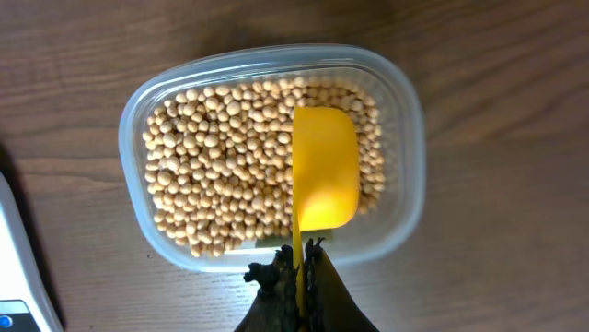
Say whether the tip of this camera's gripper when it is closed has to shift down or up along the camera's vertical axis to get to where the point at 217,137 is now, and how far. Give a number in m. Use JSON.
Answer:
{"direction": "up", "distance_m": 0.050}

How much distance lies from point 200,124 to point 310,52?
0.232ft

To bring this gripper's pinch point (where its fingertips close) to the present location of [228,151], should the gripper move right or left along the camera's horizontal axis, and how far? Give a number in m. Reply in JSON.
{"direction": "left", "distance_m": 0.036}

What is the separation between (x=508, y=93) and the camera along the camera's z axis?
0.213 metres

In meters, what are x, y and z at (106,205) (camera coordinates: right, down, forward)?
(-0.159, 0.035, 0.254)

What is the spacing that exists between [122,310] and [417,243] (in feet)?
0.897

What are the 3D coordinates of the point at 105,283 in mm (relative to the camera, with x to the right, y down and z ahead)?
(-172, 109, 272)

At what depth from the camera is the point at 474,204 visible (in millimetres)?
232

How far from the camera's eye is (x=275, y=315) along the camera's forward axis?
6.0cm

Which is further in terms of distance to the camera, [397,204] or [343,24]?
[343,24]

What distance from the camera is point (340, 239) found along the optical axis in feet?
0.582

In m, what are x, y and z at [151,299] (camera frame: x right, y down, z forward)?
(-0.129, 0.124, 0.273)

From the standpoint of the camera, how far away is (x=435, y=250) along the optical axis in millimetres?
243

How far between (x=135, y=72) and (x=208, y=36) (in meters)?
0.063

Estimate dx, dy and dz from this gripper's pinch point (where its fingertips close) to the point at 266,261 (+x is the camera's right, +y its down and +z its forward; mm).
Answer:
(-15, 23, 83)

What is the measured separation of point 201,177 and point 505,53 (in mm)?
222

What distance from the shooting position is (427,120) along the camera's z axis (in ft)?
0.725

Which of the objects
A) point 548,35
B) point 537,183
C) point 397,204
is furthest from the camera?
point 537,183

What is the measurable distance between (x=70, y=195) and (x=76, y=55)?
11.6 centimetres

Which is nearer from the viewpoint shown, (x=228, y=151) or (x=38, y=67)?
(x=228, y=151)

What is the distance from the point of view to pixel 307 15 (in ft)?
0.686

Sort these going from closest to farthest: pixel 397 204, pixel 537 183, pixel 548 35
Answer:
pixel 397 204
pixel 548 35
pixel 537 183

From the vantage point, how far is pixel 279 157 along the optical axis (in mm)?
176

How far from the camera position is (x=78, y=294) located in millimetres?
277

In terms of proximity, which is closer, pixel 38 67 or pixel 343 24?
pixel 343 24

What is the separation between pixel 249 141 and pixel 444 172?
15.4 cm

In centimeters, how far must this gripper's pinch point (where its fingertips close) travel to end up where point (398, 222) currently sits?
8.9
